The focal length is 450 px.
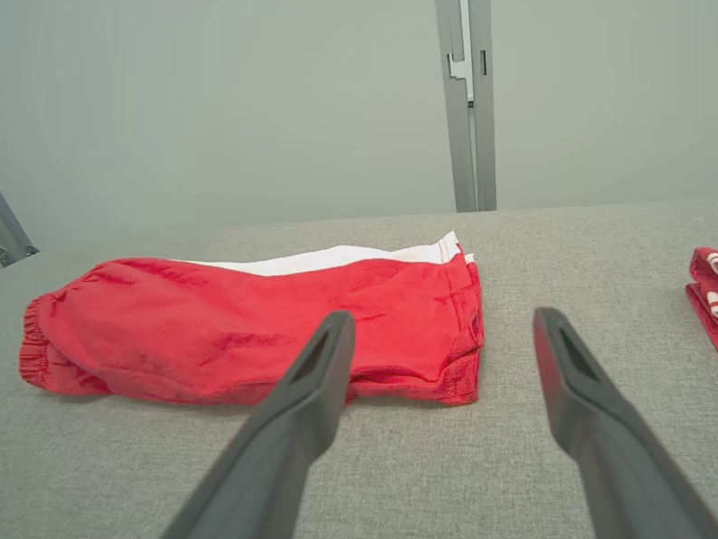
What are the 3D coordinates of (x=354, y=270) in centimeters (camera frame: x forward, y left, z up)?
(36.7, 0.3, -0.1)

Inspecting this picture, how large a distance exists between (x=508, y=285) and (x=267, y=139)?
618mm

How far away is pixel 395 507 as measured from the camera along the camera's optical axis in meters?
0.213

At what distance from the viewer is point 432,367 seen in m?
0.272

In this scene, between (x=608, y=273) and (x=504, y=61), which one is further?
(x=504, y=61)

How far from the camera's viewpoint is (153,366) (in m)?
0.291

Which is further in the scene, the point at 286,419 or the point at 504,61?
the point at 504,61

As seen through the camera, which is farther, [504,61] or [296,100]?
[296,100]

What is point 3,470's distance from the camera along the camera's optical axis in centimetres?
29.7

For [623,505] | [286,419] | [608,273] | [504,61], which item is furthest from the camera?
[504,61]

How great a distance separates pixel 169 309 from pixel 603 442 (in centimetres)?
29.5

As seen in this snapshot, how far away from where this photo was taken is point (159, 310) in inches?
12.33

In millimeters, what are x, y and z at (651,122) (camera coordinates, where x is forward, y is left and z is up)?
(651, -456, 232)

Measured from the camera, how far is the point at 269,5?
2.371 ft

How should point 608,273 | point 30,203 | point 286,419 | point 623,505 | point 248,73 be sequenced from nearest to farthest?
point 623,505, point 286,419, point 608,273, point 248,73, point 30,203

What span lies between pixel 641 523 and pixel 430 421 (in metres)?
0.197

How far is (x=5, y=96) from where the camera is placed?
36.35 inches

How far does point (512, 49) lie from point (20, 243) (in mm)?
1086

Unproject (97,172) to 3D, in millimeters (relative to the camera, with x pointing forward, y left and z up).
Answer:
(965, 509, 189)

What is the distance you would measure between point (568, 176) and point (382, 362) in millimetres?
611

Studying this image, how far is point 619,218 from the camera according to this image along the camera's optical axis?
417 mm

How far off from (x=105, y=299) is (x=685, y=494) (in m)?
0.345

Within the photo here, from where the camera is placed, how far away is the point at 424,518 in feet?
0.674
